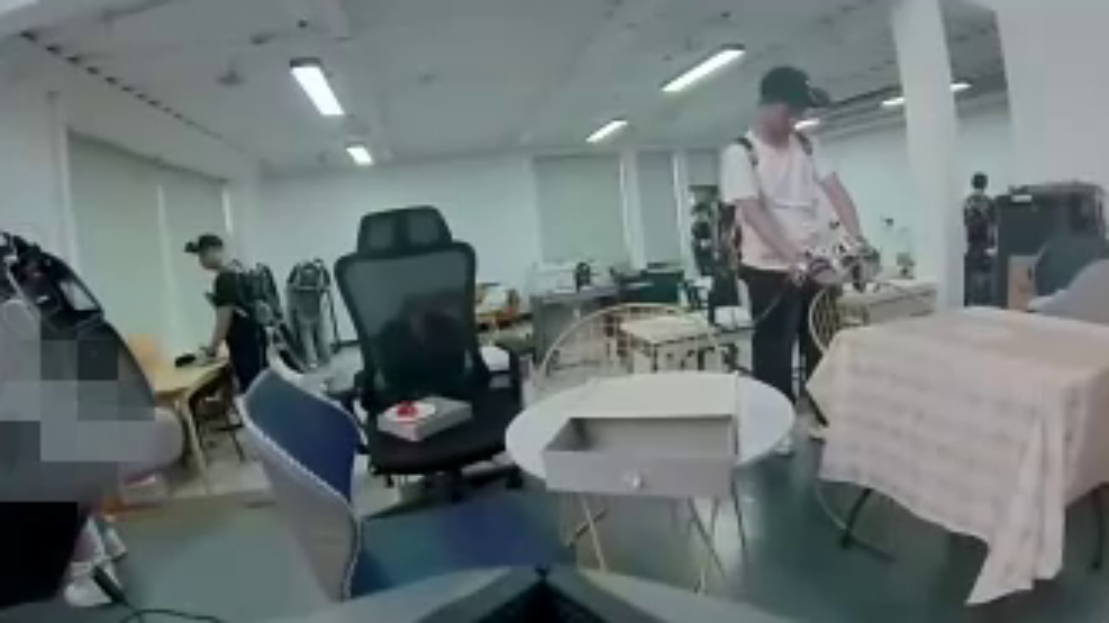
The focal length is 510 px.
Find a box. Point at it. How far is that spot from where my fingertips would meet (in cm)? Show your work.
Where the fingertips would meet: at (521, 569), depth ≈ 10.7 cm
Box: at (638, 432), depth ≈ 69.8 cm
Ahead = object depth - fingertip depth = 69.8 - 10.7 = 59.1 cm
Right of the fingertips ≈ 12.7 cm
Down from the fingertips ≈ 9.1 cm
Straight-line distance = sqrt(ahead^2 + right^2 + down^2) = sqrt(59.1^2 + 12.7^2 + 9.1^2) = 61.1 cm
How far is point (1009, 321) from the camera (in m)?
1.117
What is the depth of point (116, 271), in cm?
350.7
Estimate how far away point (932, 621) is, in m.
0.974
